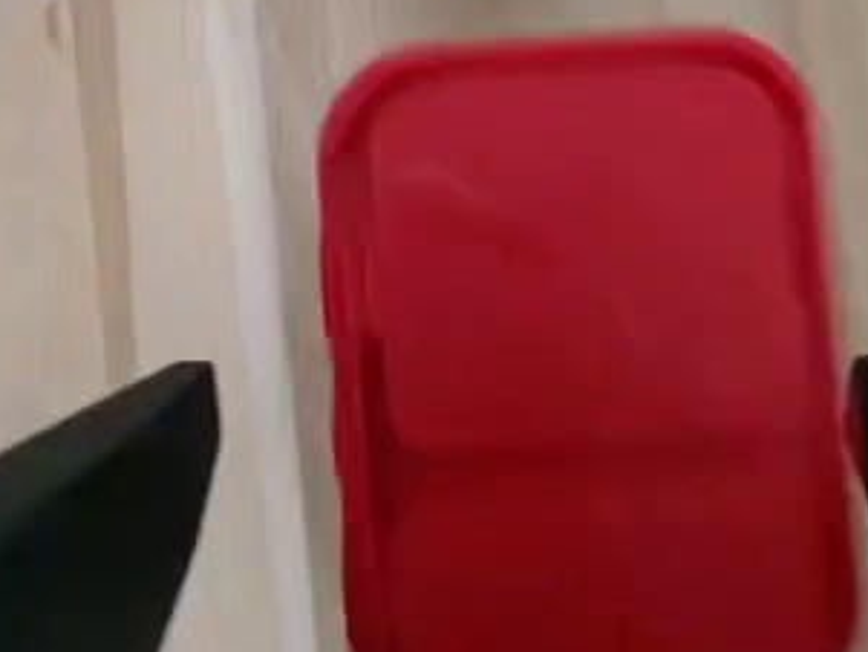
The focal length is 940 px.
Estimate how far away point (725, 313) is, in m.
0.08
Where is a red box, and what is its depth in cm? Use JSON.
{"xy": [581, 373], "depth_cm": 8.3}
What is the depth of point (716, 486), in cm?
8.2
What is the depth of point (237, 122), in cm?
31.3
